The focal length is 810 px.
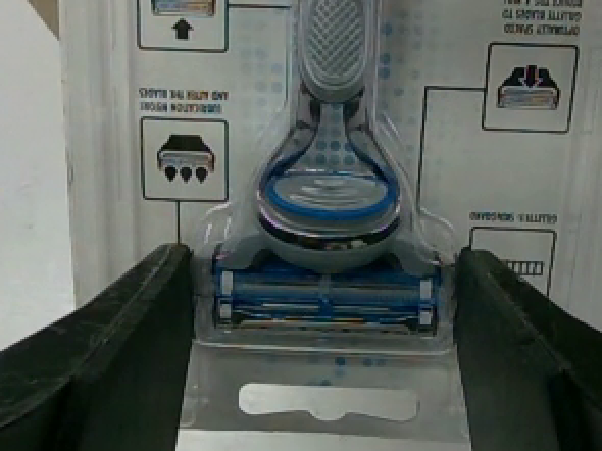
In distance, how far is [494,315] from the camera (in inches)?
4.34

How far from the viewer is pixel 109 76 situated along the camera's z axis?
0.139 meters

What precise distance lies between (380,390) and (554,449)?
0.077 m

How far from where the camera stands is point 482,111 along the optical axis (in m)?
0.137

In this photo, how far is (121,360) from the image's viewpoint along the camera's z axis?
10.1cm

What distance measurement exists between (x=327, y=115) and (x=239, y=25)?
0.073ft

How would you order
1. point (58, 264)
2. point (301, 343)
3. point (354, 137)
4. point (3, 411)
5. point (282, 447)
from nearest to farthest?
1. point (3, 411)
2. point (354, 137)
3. point (301, 343)
4. point (282, 447)
5. point (58, 264)

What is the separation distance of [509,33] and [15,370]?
3.58 inches

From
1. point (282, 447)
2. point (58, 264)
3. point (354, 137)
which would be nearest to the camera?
point (354, 137)

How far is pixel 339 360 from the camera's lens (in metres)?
0.157

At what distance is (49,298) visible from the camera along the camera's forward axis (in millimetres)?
435

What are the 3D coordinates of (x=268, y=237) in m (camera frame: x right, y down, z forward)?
(-0.005, 0.002, 0.135)

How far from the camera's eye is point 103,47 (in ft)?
0.449

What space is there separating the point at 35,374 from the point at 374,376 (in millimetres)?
81

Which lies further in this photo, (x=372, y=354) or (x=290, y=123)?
(x=372, y=354)

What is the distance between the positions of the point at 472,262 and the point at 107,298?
0.058 metres

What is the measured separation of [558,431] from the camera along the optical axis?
80 mm

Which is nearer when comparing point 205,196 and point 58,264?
point 205,196

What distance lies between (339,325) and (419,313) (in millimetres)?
14

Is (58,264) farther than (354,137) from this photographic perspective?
Yes

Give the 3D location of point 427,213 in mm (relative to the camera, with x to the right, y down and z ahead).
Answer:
(23, -2, 144)

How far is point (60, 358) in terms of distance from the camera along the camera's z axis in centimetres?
9.4

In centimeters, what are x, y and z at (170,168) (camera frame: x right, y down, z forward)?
(-2.3, -1.0, 14.5)
